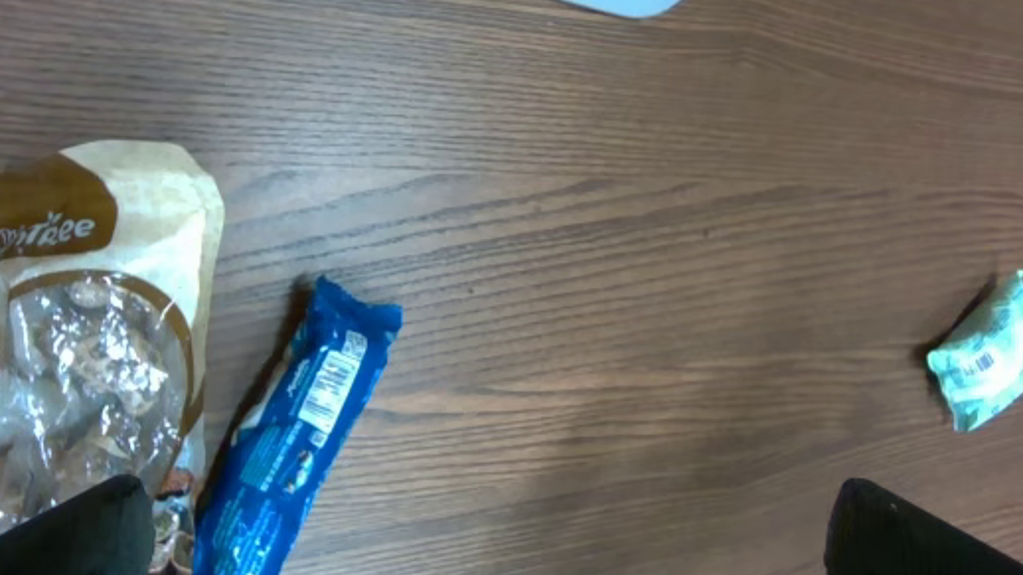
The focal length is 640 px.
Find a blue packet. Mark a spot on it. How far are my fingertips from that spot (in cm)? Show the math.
Where the fingertips would meet: pixel (474, 514), depth ≈ 9.5 cm
Blue packet: pixel (291, 433), depth ≈ 29.3 cm
Ahead = object depth − fingertip depth = 29.3 − 9.5 = 19.8 cm
Right of the fingertips ≈ -8.6 cm
Down from the fingertips ≈ 3.3 cm
Total distance = √(ahead² + right² + down²) = √(19.8² + (-8.6)² + 3.3²) = 21.8 cm
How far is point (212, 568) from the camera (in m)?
0.287
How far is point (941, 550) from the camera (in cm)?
6.9
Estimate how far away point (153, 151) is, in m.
0.265
